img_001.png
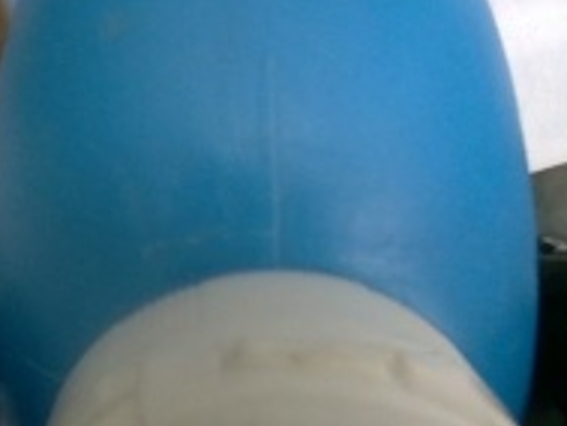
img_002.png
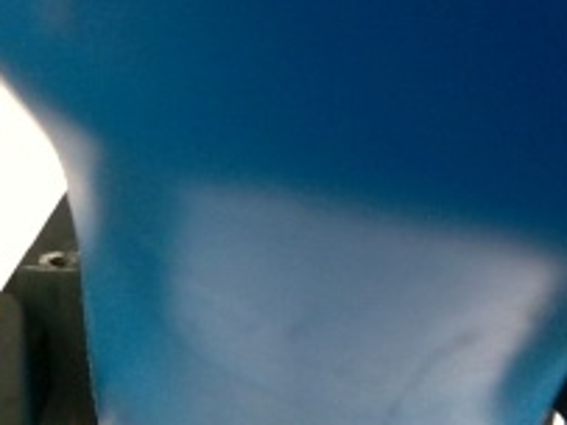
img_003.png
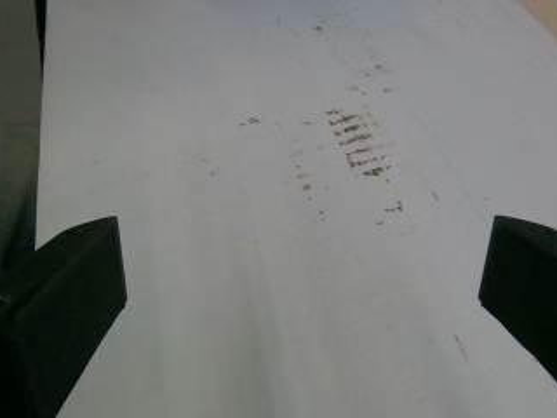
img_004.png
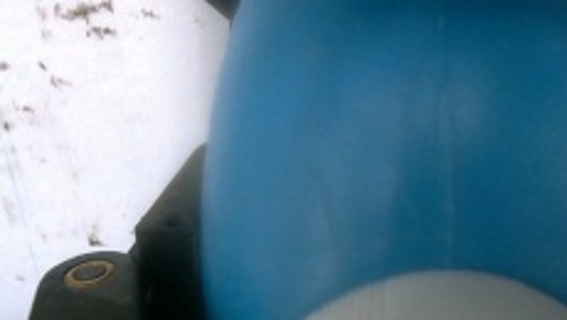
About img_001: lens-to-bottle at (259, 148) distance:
6.7 centimeters
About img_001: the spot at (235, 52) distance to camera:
6.8 centimeters
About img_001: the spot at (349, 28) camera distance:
7.1 centimeters
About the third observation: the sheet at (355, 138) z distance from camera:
30.4 centimeters
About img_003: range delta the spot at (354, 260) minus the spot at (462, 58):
-12.3 centimeters
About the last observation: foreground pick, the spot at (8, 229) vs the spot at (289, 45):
the spot at (289, 45)
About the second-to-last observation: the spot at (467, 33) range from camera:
39.2 centimeters
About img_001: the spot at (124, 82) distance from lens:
6.7 centimeters
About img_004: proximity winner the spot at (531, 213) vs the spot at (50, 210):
the spot at (531, 213)
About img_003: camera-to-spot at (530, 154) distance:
31.0 centimeters
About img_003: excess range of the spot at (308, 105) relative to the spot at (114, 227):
23.3 centimeters
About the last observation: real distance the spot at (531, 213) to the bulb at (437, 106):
1.8 centimeters
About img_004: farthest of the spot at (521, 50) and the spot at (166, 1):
the spot at (166, 1)
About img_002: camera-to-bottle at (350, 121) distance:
4.4 centimeters
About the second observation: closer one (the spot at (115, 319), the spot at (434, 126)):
the spot at (434, 126)
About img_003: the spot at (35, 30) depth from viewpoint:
135.0 centimeters
